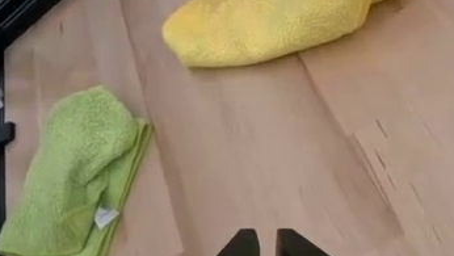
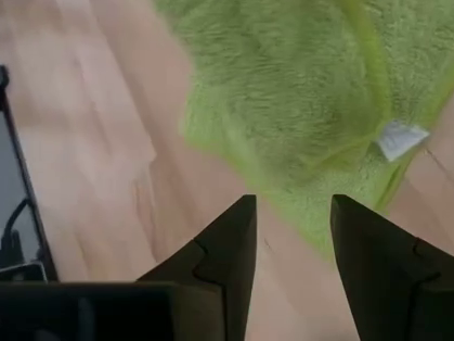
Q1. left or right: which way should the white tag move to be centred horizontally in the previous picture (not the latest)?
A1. right

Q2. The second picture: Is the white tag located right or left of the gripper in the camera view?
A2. right

